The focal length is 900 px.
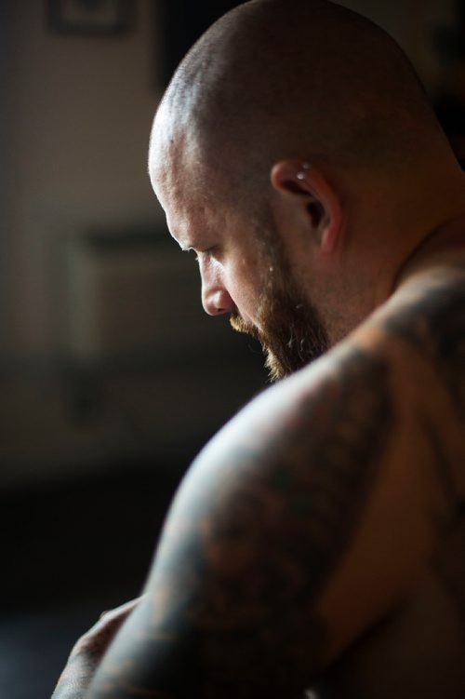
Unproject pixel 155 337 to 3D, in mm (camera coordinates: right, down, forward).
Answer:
(-270, -43, 3152)

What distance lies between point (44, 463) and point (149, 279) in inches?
28.9

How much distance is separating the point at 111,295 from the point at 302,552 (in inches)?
99.3

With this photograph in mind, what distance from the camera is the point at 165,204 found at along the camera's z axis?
0.96 meters

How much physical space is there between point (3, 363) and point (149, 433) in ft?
1.99

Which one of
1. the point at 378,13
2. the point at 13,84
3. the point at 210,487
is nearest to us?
the point at 210,487

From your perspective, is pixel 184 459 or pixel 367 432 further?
pixel 184 459

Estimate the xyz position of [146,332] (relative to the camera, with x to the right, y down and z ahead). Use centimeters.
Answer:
(-30, -6, 313)

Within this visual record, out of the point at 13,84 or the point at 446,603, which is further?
the point at 13,84

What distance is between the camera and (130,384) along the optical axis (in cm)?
327

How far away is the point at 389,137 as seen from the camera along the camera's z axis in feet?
2.75

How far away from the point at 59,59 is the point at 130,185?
1.59 ft

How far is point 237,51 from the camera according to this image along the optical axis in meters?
0.88

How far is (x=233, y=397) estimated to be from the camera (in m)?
3.46

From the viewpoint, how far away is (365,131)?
83 cm

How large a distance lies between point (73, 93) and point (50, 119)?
0.12 metres

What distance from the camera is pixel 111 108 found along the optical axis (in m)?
3.08

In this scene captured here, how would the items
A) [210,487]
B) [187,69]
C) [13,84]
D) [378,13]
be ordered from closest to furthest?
[210,487] < [187,69] < [13,84] < [378,13]

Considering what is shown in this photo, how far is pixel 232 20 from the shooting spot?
35.9 inches

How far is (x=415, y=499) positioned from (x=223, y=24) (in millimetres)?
567

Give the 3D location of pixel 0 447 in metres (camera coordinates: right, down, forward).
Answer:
(-0.79, 0.33, 3.04)

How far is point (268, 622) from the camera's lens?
1.83 feet

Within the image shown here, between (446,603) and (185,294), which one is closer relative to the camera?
(446,603)
